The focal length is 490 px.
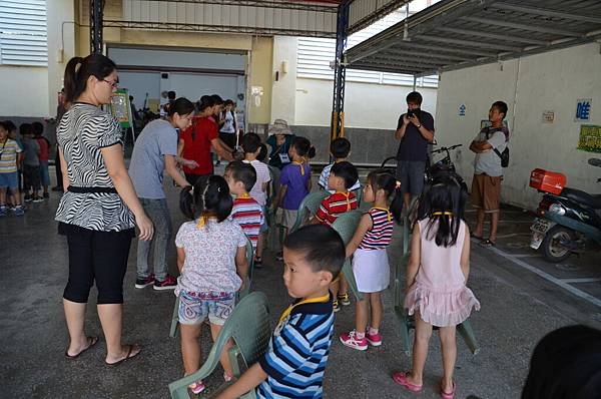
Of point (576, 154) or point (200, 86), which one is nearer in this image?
point (576, 154)

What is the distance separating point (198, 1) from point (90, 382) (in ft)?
25.6

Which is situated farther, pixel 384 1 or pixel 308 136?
pixel 308 136

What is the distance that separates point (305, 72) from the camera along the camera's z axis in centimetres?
1309

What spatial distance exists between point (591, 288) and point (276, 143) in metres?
3.66

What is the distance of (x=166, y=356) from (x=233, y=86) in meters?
13.7

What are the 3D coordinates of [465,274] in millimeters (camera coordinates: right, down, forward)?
(873, 395, 2574)

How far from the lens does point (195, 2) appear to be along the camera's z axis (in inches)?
349

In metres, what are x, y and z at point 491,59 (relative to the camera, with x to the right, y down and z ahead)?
(3.04, -2.23, 7.75)

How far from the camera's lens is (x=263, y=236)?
16.7ft

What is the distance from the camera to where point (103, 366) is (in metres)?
2.80

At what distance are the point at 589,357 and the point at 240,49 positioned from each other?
41.9 feet

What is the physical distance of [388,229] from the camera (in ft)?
9.89

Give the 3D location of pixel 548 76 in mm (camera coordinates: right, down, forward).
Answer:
(3852, -1906, 7547)

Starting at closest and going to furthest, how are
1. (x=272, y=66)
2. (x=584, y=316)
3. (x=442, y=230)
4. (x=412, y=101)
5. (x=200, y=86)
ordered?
(x=442, y=230) → (x=584, y=316) → (x=412, y=101) → (x=272, y=66) → (x=200, y=86)

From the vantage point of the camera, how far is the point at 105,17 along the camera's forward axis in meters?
11.8

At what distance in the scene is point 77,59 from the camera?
2.68 m

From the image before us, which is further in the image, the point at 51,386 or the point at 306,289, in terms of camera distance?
the point at 51,386

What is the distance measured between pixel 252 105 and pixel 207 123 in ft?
26.9

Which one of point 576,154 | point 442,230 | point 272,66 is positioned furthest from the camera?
point 272,66

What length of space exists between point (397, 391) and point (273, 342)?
4.70ft

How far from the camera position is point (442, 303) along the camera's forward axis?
252cm

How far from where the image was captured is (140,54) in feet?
48.7
